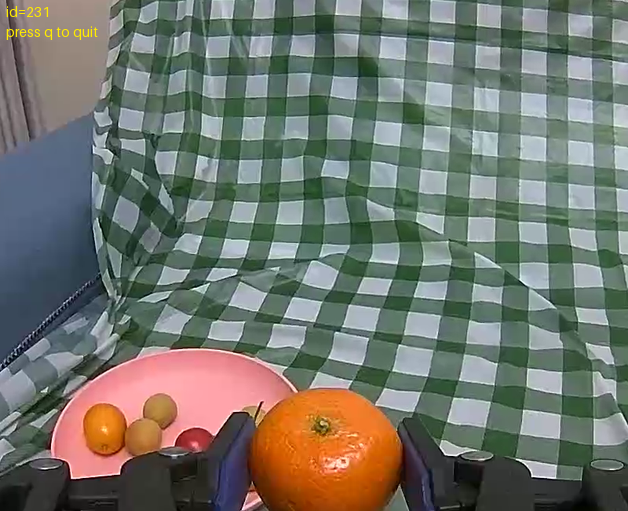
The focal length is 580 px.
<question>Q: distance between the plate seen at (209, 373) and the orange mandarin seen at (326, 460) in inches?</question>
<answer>15.4 inches</answer>
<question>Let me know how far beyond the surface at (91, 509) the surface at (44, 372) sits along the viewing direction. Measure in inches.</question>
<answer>14.7 inches</answer>
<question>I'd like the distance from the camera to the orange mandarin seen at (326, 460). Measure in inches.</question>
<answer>4.5 inches</answer>
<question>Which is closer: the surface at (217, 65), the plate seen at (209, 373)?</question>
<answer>The plate seen at (209, 373)</answer>
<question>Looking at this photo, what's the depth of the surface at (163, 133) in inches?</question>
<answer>29.0 inches</answer>
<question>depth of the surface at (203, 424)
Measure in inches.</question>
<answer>17.5 inches</answer>
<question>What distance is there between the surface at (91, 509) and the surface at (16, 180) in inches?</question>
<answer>21.9 inches</answer>
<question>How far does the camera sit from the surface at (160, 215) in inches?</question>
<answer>27.6 inches</answer>
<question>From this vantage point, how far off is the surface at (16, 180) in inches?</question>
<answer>21.8 inches</answer>
